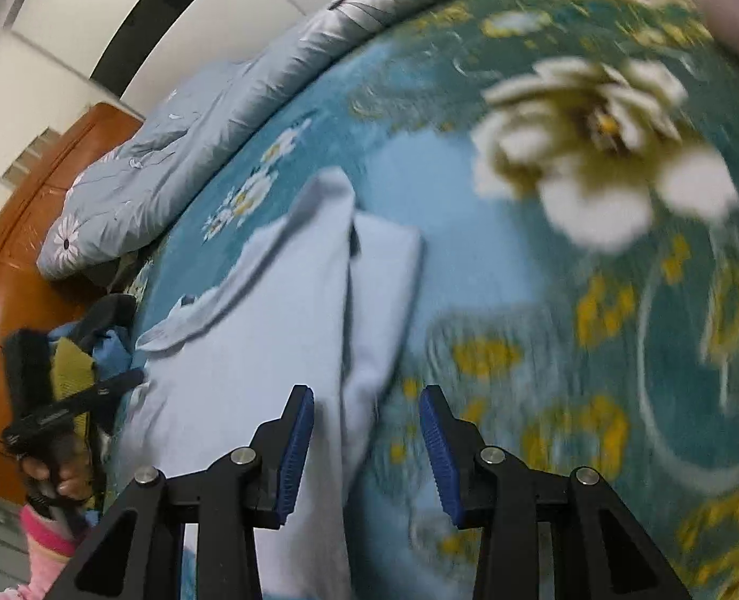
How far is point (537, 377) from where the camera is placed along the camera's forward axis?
10.7 cm

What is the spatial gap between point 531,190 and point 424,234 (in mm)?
61

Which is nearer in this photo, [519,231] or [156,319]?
[519,231]

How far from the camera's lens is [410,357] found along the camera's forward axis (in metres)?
0.14

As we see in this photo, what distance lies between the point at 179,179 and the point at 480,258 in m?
0.67

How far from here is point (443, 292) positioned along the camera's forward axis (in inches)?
5.79

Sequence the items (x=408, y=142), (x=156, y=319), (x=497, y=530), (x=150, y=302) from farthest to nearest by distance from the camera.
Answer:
(x=150, y=302), (x=156, y=319), (x=408, y=142), (x=497, y=530)

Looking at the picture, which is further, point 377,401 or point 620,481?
point 377,401

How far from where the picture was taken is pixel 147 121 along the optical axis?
902mm

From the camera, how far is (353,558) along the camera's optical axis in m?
0.12

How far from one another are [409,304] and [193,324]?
0.773ft

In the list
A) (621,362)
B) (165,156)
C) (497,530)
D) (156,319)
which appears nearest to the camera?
(497,530)

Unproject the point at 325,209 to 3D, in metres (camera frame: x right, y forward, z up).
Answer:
(-0.031, 0.222, 0.063)

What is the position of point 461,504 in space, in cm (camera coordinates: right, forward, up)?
(2.2, 6.5, -4.9)

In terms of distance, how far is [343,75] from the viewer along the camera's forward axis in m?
0.39

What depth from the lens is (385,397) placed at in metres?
0.14

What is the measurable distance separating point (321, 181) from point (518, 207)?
0.14 meters

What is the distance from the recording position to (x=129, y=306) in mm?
559

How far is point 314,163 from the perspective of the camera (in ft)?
0.99

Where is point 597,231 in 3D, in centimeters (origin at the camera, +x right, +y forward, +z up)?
(9.4, 11.0, 2.9)

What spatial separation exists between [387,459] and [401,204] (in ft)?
0.46

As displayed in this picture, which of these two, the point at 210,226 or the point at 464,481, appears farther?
the point at 210,226

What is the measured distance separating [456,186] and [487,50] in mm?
175
